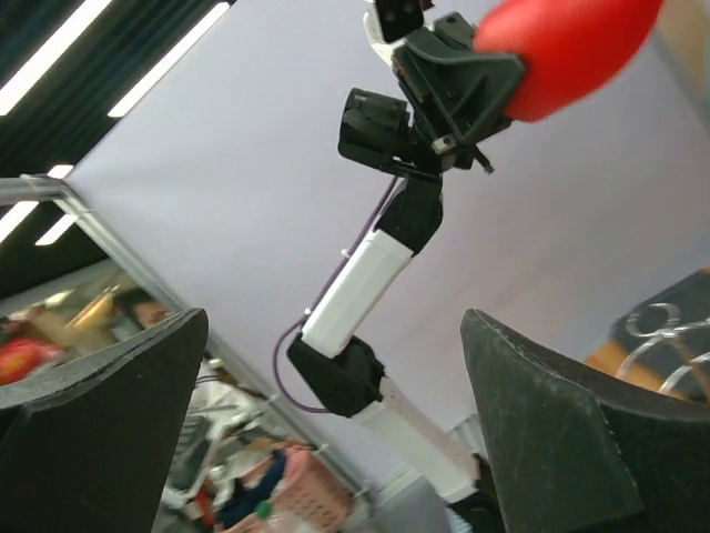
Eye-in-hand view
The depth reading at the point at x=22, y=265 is 2.637 metres.
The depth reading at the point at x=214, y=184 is 0.810 metres.
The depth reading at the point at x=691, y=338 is 0.648 metres.
